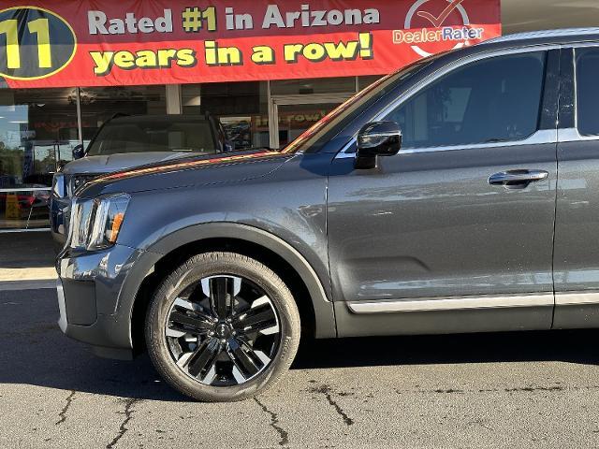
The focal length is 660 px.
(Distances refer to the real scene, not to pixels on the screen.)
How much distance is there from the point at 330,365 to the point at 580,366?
1.63 metres

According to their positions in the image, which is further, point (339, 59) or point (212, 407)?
point (339, 59)

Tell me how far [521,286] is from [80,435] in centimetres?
255

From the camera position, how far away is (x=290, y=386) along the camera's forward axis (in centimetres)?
412

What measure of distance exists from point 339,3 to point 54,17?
12.7 ft

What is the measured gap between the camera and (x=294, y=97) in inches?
538

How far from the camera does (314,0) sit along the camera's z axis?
9.15m

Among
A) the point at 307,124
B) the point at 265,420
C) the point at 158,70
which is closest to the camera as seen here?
the point at 265,420

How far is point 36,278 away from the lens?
791 centimetres

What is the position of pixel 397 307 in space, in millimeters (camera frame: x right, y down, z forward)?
(552, 467, 3744)

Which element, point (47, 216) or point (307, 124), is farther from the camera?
point (307, 124)

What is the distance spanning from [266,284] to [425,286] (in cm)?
90

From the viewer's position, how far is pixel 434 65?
12.8 feet

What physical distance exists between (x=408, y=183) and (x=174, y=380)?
1730mm

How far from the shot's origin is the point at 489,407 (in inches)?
146

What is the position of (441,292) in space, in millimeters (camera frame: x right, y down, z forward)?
(801, 384, 3752)

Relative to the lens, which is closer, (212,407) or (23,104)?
(212,407)

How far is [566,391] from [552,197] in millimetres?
1161

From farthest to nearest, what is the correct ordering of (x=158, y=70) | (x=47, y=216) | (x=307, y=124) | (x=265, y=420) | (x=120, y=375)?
(x=307, y=124)
(x=47, y=216)
(x=158, y=70)
(x=120, y=375)
(x=265, y=420)

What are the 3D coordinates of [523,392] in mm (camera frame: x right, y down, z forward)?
(1321, 990, 3912)

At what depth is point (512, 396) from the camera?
3.86 m

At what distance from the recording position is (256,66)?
9156 millimetres

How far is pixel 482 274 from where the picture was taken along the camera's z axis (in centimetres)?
375
